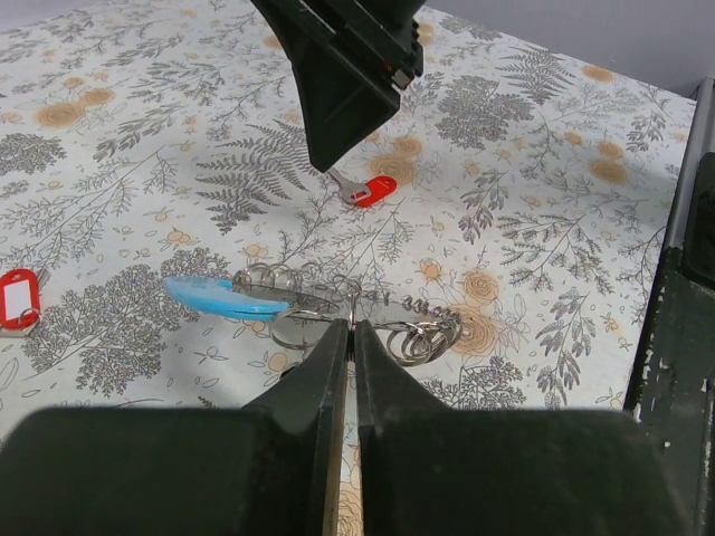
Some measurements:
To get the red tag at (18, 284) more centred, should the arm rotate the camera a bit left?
yes
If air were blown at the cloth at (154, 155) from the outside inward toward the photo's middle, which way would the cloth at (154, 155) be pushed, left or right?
right
